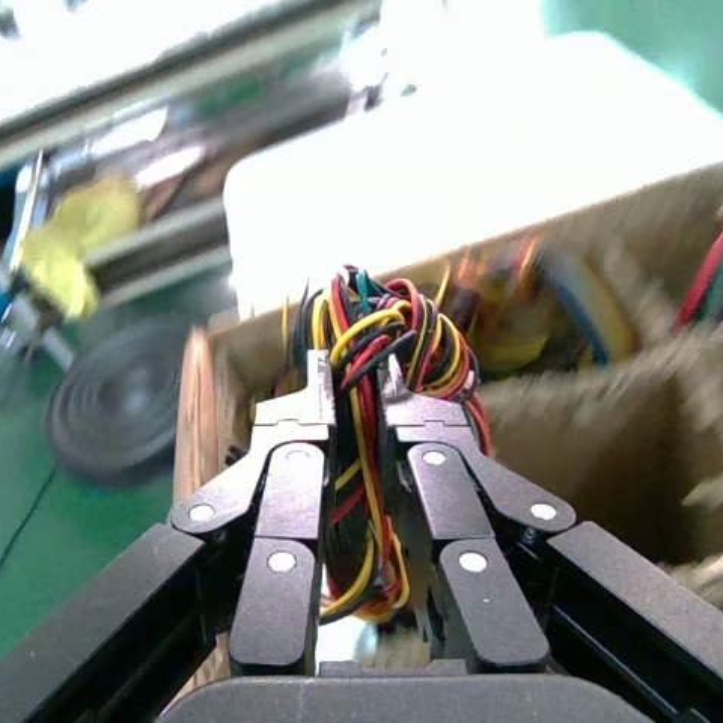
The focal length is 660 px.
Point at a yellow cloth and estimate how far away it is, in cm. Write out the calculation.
Location: (97, 217)
Opposite edges: (42, 291), (138, 191)
Size in the image = √((138 − 42)² + (291 − 191)²) = 139 px
Real size ≈ 33.9 cm
Depth = focal length × real size ÷ size in the image = 660 × 33.9 ÷ 139 = 161.0 cm
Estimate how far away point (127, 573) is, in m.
0.09
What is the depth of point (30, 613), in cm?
178.7
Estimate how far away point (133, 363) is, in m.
1.12
